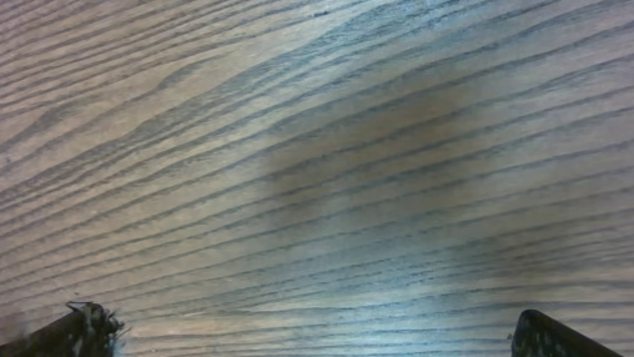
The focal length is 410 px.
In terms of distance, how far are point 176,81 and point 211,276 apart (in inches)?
3.74

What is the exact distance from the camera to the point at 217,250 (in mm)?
197

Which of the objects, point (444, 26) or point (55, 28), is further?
point (55, 28)

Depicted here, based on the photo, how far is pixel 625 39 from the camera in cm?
14.2

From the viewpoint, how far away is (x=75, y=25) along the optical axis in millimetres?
183

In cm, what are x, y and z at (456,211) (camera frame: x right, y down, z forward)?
(5.8, 1.4, 16.9)

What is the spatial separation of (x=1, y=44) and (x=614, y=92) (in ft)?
0.873

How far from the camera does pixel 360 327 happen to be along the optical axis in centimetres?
19.2

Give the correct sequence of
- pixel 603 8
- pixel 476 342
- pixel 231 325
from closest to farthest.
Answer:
1. pixel 603 8
2. pixel 476 342
3. pixel 231 325

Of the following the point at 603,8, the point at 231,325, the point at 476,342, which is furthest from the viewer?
the point at 231,325

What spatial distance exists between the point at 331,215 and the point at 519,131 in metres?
0.084

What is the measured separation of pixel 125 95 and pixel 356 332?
0.510 feet

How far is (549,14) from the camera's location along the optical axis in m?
0.145

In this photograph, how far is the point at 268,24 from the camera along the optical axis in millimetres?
166

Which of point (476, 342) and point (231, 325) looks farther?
point (231, 325)

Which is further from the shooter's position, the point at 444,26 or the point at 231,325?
the point at 231,325

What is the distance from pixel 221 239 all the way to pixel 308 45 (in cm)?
9.8

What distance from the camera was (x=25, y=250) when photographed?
22.3cm

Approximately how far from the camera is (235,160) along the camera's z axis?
0.184 metres

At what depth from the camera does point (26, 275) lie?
227 millimetres

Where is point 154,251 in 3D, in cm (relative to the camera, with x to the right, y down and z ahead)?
(-8.3, 3.7, 20.5)

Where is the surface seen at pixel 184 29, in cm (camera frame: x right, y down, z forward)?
(-5.7, -6.4, 17.3)

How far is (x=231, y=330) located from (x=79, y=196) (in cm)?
10.4
